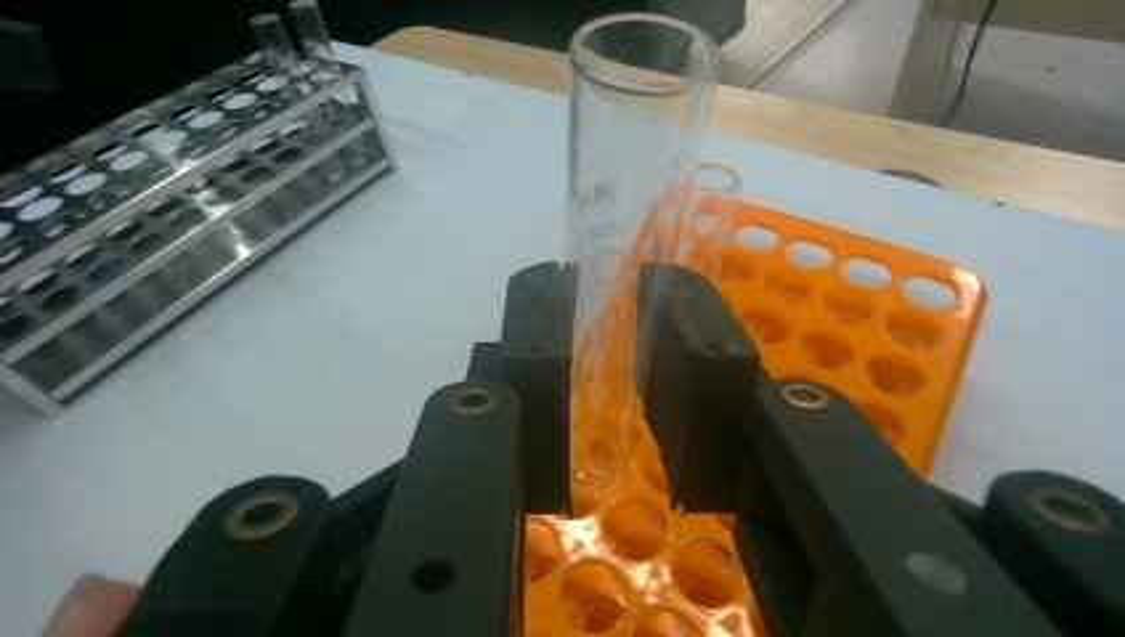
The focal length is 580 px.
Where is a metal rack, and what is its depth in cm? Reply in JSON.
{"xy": [157, 184], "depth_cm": 28.6}
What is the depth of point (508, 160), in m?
0.40
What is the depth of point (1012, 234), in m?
0.29
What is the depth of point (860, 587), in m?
0.05
